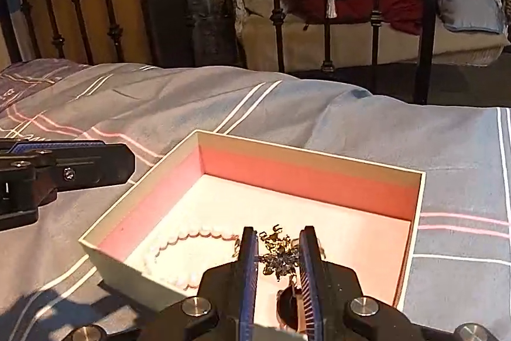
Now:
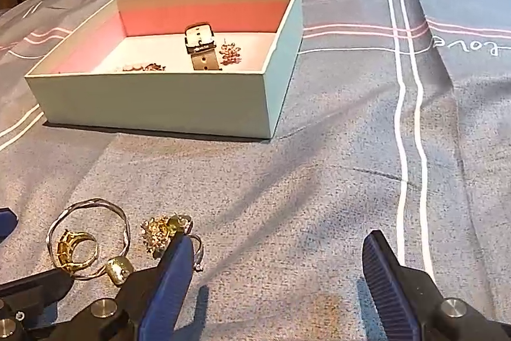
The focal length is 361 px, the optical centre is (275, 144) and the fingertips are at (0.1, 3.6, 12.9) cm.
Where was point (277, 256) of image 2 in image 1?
out of view
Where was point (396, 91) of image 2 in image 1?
[509, 336]
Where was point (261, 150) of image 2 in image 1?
out of view
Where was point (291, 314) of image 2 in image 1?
out of view
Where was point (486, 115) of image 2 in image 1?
out of view
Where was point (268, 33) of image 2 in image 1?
[376, 218]
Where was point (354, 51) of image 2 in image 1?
[468, 263]
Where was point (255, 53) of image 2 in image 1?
[366, 246]
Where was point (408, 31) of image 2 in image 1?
out of view
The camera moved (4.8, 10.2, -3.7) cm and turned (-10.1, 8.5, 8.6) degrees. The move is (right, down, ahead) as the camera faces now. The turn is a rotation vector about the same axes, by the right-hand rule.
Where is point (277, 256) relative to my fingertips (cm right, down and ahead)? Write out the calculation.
In image 1: out of view, so can't triangulate
Estimated depth ≈ 15.4 cm
Right of the camera ≈ 0.1 cm
Down from the camera ≈ 5.0 cm
From the fingertips = (right, down, depth) - fingertips = (0.1, 5.0, 15.4) - (0.1, 3.6, 12.9) = (0.0, 1.4, 2.5) cm
Would the fingertips close on that exact spot? no
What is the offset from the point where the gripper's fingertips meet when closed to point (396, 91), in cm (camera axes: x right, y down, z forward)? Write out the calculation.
In image 1: (509, 336)
Lens distortion: too large to triangulate
Estimated depth ≈ 23.3 cm
Right of the camera ≈ 8.2 cm
Down from the camera ≈ -3.5 cm
From the fingertips = (right, down, depth) - fingertips = (8.2, -3.5, 23.3) - (0.1, 3.6, 12.9) = (8.1, -7.1, 10.4) cm
Would the fingertips close on that exact spot? no
